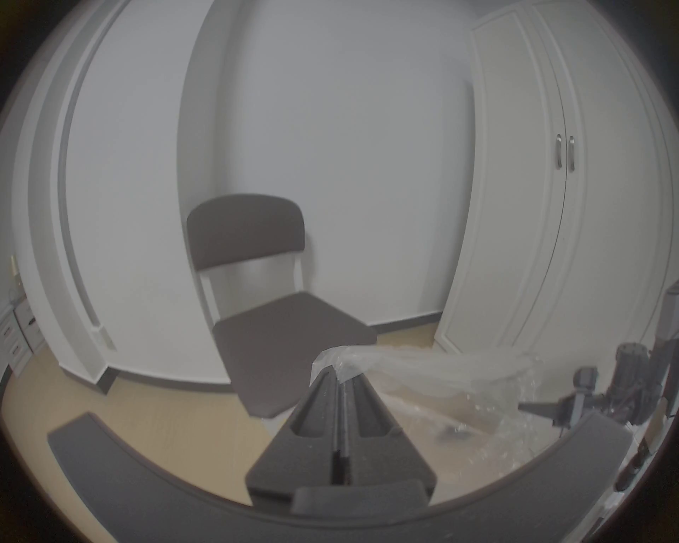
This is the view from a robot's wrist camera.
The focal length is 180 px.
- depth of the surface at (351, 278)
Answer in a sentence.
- I'd say 915 millimetres.
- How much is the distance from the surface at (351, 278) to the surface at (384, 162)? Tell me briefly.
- Approximately 572 millimetres.
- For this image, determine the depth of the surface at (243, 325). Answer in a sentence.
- The camera is 492 millimetres from the surface at (243, 325).
